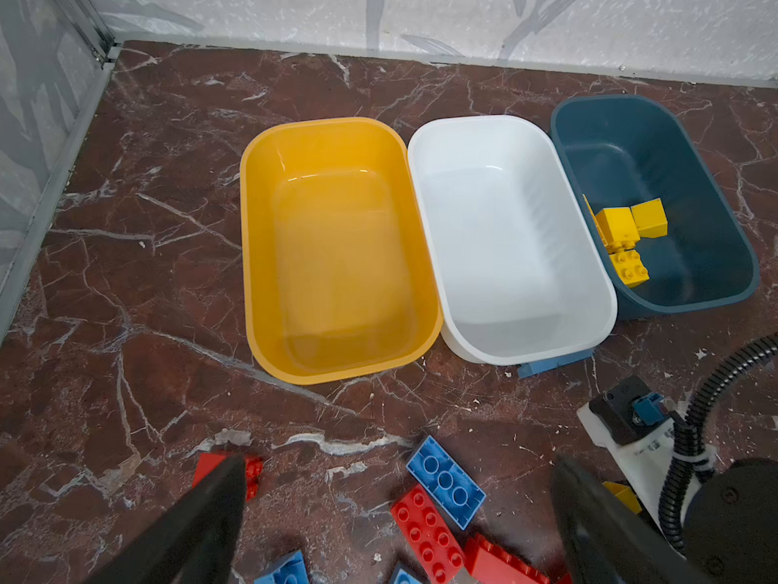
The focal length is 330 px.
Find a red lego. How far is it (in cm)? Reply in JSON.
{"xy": [417, 517], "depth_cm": 27.0}
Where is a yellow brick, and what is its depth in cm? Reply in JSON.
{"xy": [650, 220], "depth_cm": 38.3}
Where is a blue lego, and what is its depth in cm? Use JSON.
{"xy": [446, 482], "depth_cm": 28.1}
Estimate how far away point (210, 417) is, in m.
0.300
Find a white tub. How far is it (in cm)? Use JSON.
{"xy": [525, 289], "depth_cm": 36.5}
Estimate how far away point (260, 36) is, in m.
0.489
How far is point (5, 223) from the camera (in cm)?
37.6
